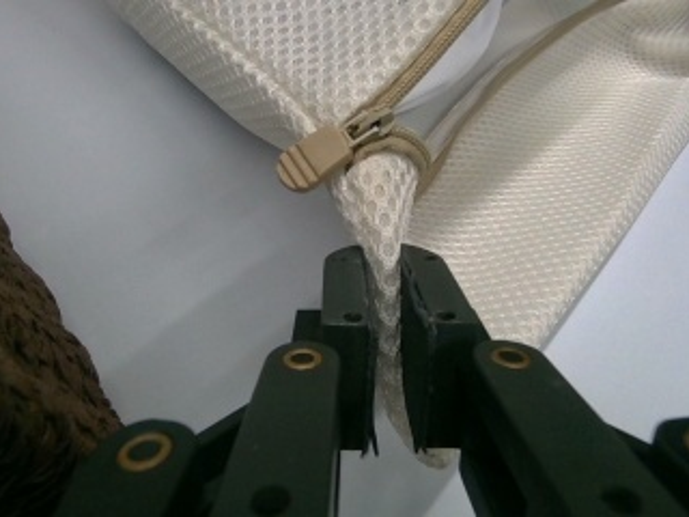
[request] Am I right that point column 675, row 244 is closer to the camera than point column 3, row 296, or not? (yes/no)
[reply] no
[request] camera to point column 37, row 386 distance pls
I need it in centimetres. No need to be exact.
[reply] About 6 centimetres.
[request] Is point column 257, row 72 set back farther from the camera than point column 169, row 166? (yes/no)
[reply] no
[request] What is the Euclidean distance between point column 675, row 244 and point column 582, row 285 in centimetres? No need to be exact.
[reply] My estimate is 5 centimetres.
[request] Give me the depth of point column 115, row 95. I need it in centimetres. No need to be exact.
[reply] 18 centimetres, roughly.
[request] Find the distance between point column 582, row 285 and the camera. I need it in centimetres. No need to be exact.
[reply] The depth is 16 centimetres.
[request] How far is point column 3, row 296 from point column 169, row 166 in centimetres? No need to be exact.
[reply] Estimated: 9 centimetres.
